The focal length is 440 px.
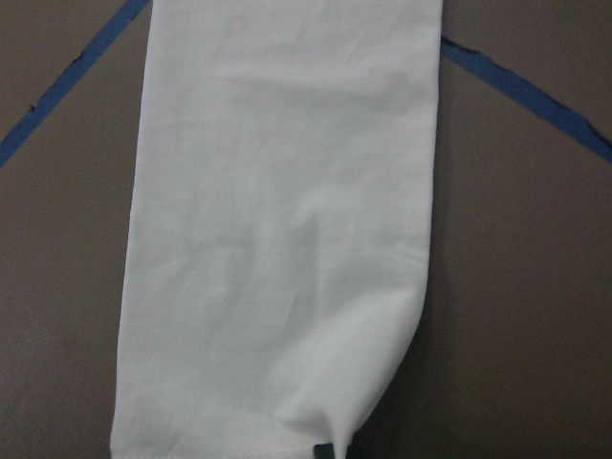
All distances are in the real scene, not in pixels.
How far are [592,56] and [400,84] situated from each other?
0.270ft

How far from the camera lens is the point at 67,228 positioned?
0.211m

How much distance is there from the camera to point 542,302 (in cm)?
17.2

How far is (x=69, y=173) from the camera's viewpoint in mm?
217

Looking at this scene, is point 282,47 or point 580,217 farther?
point 282,47

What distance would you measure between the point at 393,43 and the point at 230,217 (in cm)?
10.6

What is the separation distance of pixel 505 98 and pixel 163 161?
0.154 metres

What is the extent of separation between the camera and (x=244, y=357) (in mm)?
182

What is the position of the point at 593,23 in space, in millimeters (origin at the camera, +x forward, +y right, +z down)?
(192, 125, -91)

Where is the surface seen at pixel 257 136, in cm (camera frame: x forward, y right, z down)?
(20.1, -2.2, -4.3)

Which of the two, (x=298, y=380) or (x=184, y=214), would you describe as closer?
(x=298, y=380)

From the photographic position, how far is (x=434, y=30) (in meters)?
0.197

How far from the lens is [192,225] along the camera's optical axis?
0.197 m

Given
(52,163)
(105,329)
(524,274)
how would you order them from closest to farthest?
1. (524,274)
2. (105,329)
3. (52,163)

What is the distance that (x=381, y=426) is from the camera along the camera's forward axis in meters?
0.171

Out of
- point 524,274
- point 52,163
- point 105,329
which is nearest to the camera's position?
point 524,274

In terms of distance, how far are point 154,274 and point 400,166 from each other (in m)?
0.117

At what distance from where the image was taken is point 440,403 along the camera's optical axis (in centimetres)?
17.0

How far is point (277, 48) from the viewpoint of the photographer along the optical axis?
205mm

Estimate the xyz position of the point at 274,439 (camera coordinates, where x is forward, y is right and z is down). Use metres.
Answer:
(0.175, -0.012, 0.081)

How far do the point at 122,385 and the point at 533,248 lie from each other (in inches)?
7.02

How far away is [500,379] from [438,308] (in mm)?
34

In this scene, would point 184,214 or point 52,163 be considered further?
point 52,163
